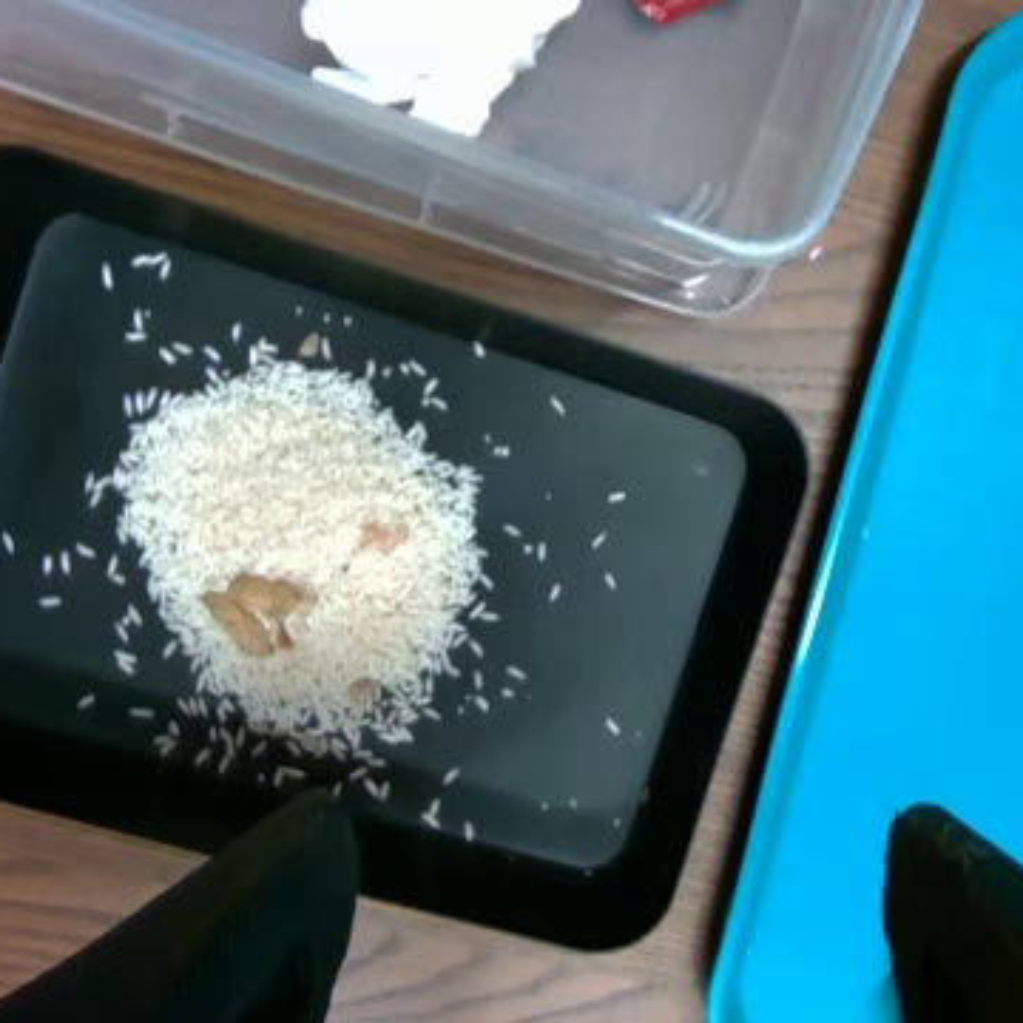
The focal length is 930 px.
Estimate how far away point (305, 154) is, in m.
0.301
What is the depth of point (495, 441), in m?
0.315
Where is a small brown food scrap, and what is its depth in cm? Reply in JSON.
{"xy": [254, 606], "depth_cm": 30.7}
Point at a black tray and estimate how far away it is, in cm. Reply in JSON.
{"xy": [12, 367], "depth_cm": 29.6}
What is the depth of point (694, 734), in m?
0.318
